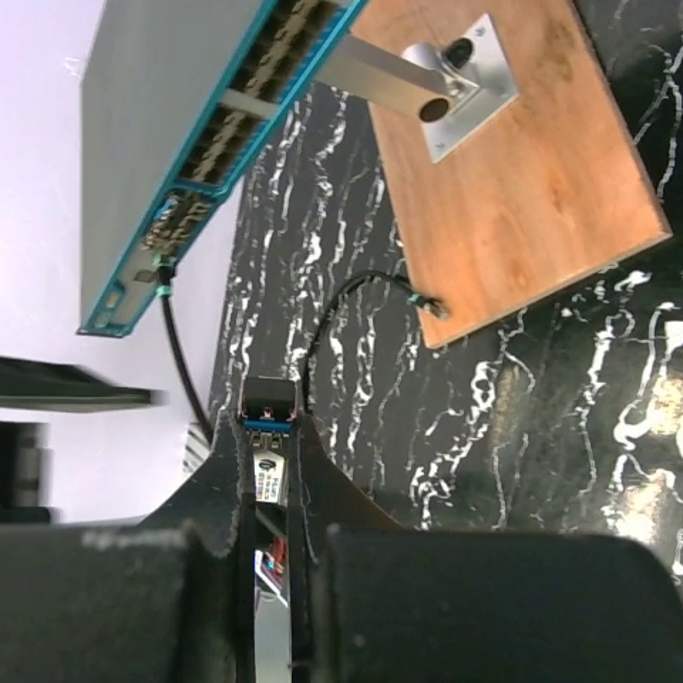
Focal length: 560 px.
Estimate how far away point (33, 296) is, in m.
0.838
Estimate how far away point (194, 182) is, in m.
0.328
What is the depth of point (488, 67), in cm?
50.3
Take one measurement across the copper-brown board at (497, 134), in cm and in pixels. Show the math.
Actual size ≈ 22.8 cm
Endpoints: (388, 180), (608, 88)
Apparent size = √((608 - 388)² + (180 - 88)²) = 238 px
